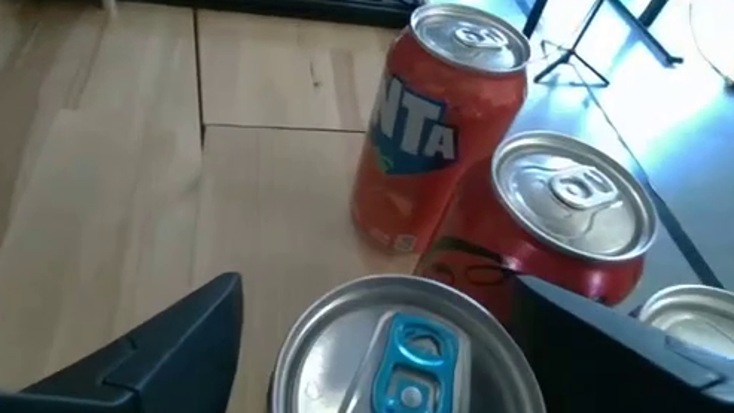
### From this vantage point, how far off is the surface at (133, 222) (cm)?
Depth: 31.0 cm.

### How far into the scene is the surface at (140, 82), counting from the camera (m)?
0.402 m or so.

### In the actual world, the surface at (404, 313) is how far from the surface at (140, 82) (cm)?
Looks like 38.5 cm.

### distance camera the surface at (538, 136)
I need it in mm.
170 mm.

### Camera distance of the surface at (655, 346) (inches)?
It's about 2.8 in away.

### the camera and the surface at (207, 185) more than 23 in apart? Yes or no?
No.

